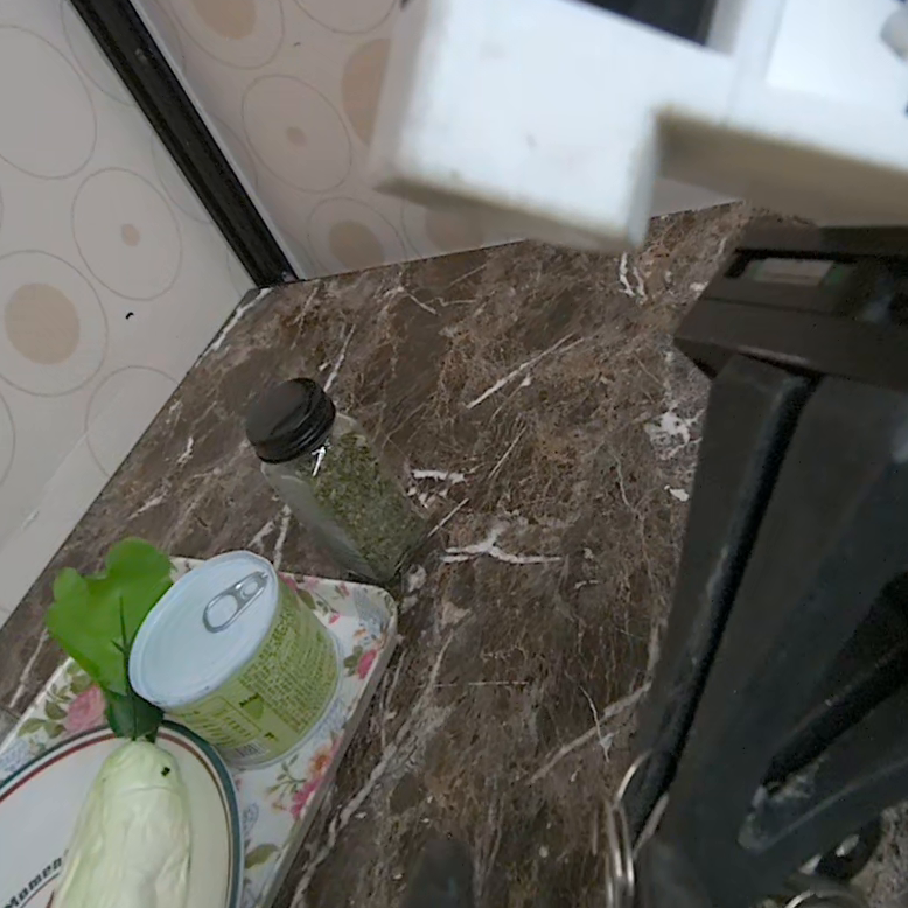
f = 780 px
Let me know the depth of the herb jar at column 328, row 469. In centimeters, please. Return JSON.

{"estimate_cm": 38.2}

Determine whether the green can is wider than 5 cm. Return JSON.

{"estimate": true}

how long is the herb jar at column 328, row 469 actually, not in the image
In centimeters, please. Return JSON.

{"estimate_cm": 11.3}

